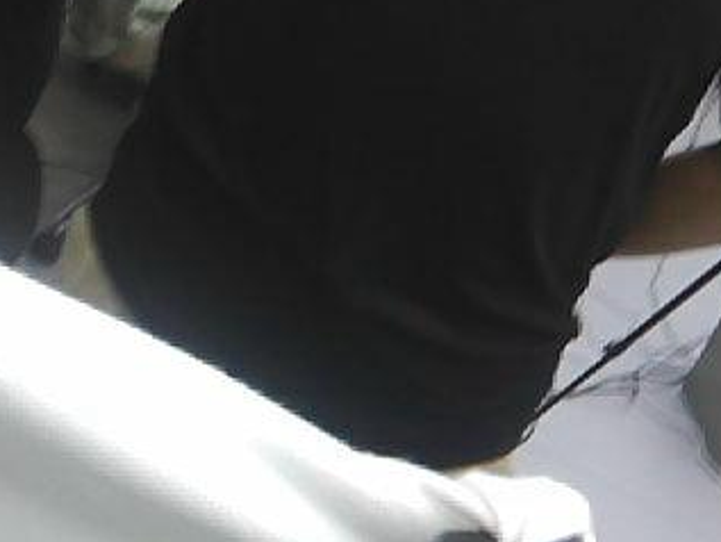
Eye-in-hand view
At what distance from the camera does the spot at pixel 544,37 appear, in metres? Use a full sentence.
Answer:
In this image, the depth of the spot at pixel 544,37 is roughly 0.598 m.
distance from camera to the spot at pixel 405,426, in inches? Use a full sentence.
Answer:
Relative to the camera, the spot at pixel 405,426 sits at a depth of 29.1 in.
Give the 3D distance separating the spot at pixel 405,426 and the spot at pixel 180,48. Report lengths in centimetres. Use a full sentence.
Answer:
As the crow flies, the spot at pixel 405,426 to the spot at pixel 180,48 is 27.7 cm.
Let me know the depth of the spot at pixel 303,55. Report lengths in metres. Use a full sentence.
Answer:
The distance between the lens and the spot at pixel 303,55 is 0.644 m.
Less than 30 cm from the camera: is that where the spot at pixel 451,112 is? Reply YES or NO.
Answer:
NO
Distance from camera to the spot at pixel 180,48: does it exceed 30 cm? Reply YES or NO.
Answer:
YES
